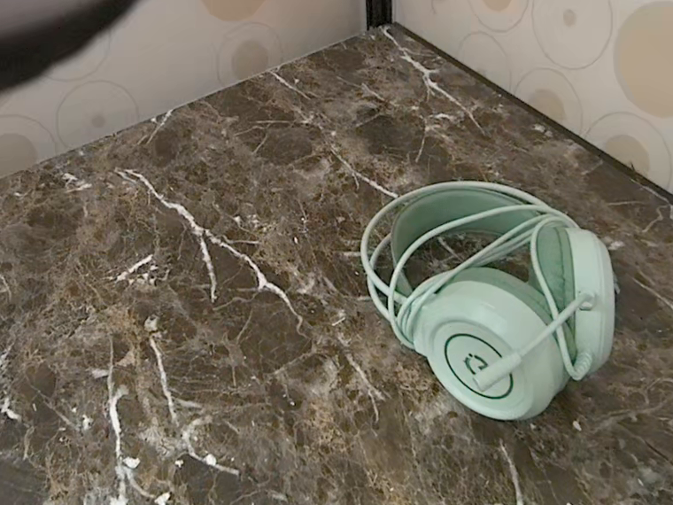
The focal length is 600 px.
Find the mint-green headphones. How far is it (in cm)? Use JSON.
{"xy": [505, 335], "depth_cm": 37.7}
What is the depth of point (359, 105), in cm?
72.7
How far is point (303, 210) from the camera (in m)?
0.607
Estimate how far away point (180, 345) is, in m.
0.503
